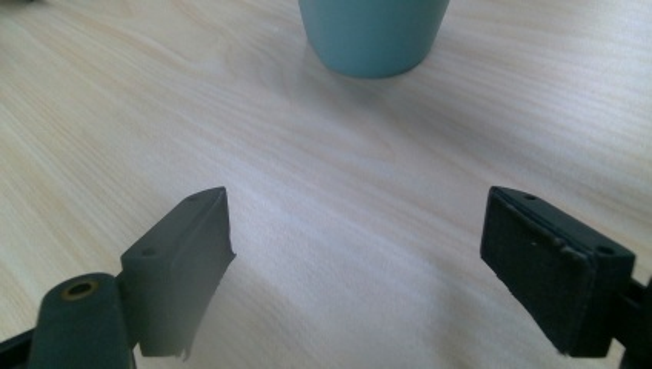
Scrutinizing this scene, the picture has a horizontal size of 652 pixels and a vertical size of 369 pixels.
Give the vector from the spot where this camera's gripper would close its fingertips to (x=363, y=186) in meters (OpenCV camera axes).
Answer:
(0.007, -0.005, 0.030)

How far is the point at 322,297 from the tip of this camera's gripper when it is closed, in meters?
0.036

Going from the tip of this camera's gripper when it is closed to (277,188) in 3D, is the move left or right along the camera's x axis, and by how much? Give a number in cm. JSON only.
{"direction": "left", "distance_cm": 2.9}

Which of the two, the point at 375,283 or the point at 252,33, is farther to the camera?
the point at 252,33

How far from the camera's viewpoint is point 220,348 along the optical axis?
0.112 meters

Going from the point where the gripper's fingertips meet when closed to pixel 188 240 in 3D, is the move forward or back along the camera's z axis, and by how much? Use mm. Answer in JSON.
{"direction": "back", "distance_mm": 42}

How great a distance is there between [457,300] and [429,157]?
6.1 cm

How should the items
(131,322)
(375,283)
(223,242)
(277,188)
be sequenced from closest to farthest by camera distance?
(131,322) < (223,242) < (375,283) < (277,188)

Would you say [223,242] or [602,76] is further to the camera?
[602,76]

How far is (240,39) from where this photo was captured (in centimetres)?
19.9

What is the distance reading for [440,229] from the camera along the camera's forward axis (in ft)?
0.427

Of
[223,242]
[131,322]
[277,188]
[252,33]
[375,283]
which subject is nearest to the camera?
[131,322]

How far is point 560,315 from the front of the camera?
0.224ft

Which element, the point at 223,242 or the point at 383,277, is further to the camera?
the point at 383,277

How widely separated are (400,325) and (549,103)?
128mm

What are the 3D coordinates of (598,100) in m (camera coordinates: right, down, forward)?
(0.131, -0.040, 0.158)

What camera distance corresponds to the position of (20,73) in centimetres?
19.6

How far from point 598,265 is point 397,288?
0.222ft

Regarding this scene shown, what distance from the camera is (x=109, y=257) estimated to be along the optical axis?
0.432ft

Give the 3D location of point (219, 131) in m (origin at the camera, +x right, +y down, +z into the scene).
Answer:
(-0.052, -0.026, 0.162)

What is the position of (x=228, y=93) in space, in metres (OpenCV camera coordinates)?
(-0.051, -0.048, 0.176)

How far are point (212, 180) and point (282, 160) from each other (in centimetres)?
3.2

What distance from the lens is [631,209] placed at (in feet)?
0.425

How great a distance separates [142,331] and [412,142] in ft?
0.411

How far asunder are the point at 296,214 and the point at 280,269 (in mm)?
24

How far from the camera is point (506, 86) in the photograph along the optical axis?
0.546 feet

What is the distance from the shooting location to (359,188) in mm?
142
